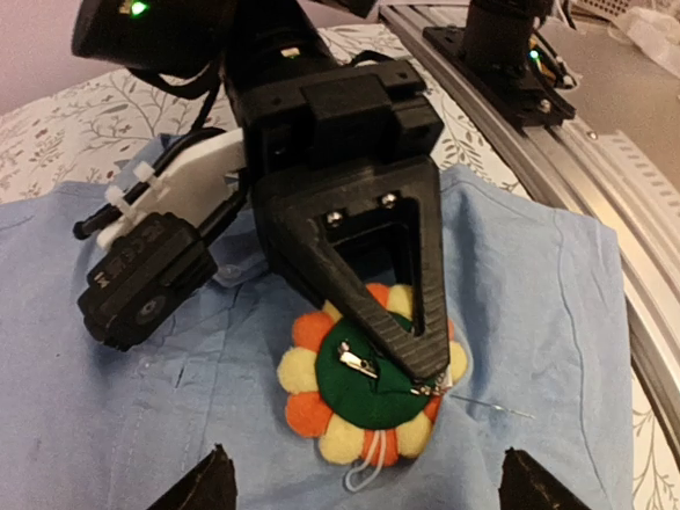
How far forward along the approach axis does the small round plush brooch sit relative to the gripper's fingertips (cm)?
3

